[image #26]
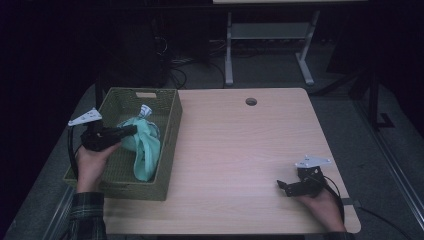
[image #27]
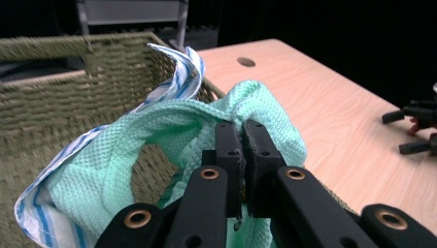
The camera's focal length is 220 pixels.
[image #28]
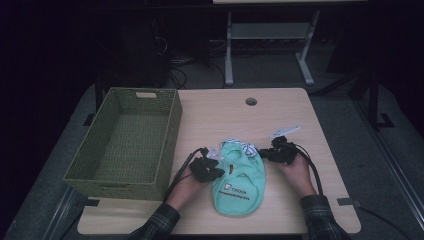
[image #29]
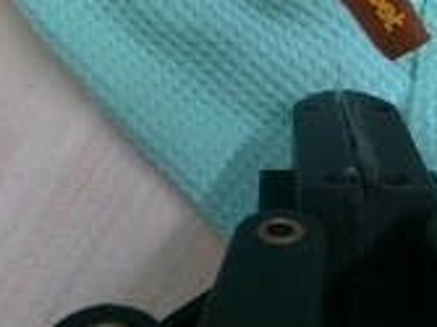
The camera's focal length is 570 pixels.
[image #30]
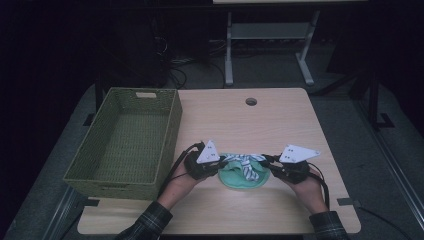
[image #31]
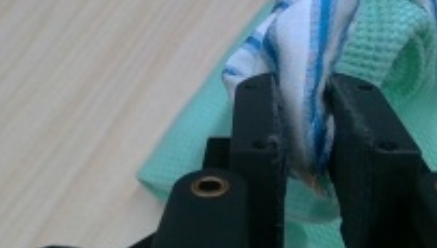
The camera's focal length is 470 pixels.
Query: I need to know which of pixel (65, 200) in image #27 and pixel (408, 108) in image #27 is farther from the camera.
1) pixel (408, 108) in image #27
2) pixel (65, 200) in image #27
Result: 1
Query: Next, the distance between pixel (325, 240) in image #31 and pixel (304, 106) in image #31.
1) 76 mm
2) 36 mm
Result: 1
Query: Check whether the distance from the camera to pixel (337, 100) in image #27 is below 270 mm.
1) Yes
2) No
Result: 2
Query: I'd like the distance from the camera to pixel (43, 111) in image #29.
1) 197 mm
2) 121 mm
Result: 2
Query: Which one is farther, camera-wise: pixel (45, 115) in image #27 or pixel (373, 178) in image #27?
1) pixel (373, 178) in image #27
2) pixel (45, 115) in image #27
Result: 1
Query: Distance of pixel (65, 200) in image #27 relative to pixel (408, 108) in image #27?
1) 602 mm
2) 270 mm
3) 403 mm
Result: 1
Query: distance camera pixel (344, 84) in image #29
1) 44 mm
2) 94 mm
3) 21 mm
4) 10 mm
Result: 2
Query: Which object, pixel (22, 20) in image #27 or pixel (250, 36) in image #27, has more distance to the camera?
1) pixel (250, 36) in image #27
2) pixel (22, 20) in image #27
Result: 1
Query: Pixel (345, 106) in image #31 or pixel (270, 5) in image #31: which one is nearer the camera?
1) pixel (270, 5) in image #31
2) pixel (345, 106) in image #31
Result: 2
